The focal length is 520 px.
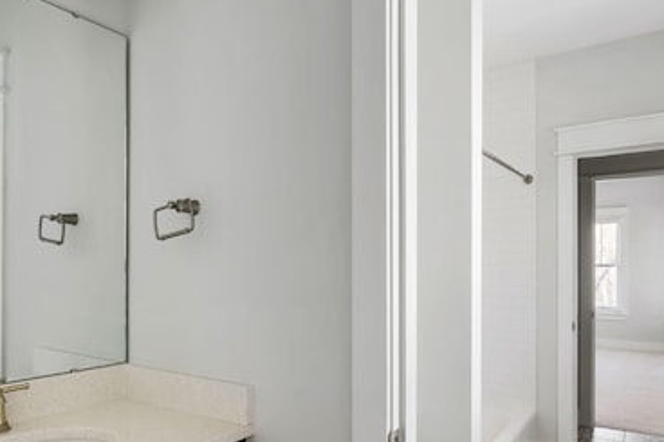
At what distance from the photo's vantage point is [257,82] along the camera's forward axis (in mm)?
1450

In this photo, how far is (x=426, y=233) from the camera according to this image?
220 centimetres

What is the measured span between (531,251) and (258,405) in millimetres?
2724

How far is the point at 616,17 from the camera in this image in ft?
10.2

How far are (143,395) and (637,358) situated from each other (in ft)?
25.0

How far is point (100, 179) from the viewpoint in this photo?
1690 mm

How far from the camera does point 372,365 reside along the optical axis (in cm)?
117

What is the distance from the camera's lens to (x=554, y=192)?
353 centimetres

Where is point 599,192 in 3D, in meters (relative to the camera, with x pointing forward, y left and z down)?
(8.27, -4.25, -0.42)

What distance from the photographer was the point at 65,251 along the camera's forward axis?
5.28 ft

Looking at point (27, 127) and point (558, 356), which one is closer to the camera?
point (27, 127)

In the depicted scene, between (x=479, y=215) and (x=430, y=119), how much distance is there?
450 mm

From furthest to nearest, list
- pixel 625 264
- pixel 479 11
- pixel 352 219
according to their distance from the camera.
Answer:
1. pixel 625 264
2. pixel 479 11
3. pixel 352 219

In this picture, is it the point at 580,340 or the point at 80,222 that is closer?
the point at 80,222

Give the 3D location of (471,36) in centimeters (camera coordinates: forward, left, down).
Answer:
(216, -56, -72)

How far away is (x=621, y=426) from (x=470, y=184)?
3263 mm

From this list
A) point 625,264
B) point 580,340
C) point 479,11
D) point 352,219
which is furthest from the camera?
point 625,264

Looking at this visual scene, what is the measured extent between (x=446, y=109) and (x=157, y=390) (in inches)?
60.4

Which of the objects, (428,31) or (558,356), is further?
(558,356)

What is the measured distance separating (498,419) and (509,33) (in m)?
2.43

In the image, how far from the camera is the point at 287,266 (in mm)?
1350

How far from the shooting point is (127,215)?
172 centimetres

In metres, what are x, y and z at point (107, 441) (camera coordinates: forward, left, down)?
(1.32, 0.59, 0.58)
